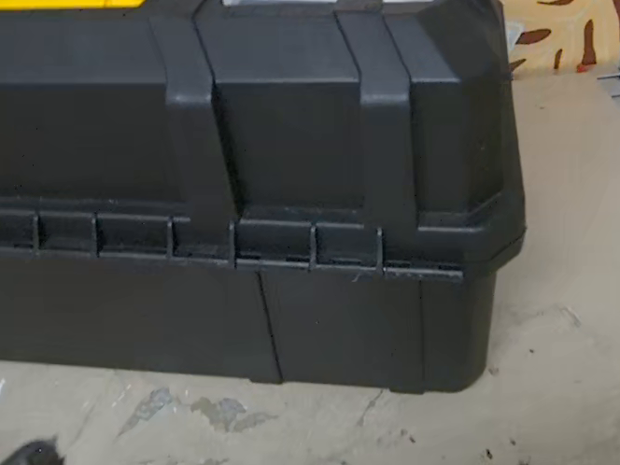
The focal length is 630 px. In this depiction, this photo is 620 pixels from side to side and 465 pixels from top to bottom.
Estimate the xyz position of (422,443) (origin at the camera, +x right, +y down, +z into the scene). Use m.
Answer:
(0.053, 0.087, 0.303)

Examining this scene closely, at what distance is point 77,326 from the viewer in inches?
13.02

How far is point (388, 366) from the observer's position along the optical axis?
1.000 ft

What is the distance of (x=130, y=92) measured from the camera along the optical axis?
23.2cm

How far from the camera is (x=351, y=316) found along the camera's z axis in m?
0.280

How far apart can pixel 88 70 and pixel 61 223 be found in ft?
0.220

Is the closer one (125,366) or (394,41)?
(394,41)

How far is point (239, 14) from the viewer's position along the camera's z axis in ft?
0.745

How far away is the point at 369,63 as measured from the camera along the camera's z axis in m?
0.209

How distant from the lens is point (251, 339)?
0.311m

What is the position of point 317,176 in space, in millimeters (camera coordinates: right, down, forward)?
(3, -21, 237)

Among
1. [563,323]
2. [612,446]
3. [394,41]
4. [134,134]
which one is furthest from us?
[563,323]

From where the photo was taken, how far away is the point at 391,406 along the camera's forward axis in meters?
0.318

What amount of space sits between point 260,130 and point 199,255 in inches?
2.26

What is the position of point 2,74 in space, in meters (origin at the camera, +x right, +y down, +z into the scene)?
(-0.115, -0.057, 0.242)

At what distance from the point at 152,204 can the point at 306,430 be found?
5.02 inches

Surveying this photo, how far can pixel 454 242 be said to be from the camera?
23.2cm

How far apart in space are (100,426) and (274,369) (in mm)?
89

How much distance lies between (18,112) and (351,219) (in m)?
0.133

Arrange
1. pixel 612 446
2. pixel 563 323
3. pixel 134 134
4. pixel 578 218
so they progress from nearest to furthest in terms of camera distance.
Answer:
pixel 134 134 < pixel 612 446 < pixel 563 323 < pixel 578 218

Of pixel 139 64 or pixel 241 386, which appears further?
pixel 241 386

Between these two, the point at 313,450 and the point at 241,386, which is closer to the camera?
the point at 313,450

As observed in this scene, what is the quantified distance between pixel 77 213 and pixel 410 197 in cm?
13.6
